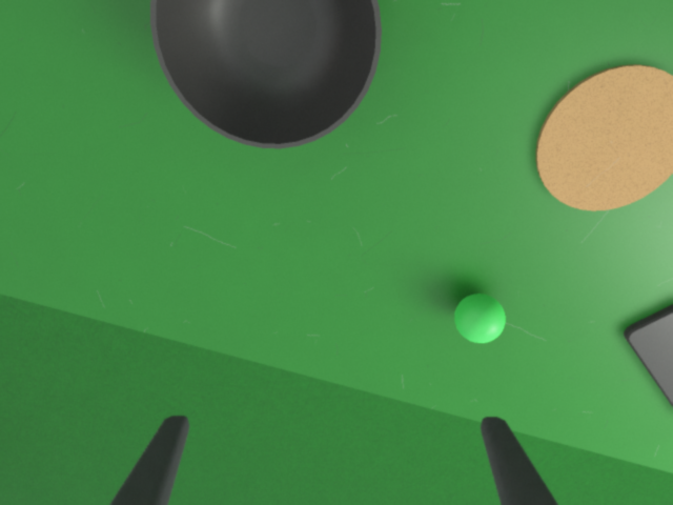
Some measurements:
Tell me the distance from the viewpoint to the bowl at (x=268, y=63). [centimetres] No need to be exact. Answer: approximately 33 cm
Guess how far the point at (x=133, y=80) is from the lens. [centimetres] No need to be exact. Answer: approximately 34 cm
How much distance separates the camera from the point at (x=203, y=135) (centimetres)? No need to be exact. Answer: approximately 36 cm
